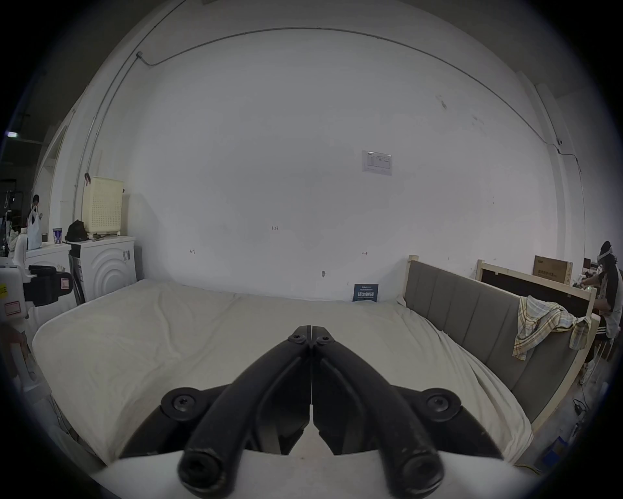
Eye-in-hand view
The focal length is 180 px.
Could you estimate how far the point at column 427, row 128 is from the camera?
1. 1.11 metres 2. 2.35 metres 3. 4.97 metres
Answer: 1
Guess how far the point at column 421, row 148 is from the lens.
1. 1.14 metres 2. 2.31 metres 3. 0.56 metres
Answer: 1
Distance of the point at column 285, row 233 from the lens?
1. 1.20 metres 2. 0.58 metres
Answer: 1
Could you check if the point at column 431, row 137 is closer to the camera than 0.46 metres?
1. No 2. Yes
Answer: 1
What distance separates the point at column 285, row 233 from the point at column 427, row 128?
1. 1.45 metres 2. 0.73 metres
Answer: 1
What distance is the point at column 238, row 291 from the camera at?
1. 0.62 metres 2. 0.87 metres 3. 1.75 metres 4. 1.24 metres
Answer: 4
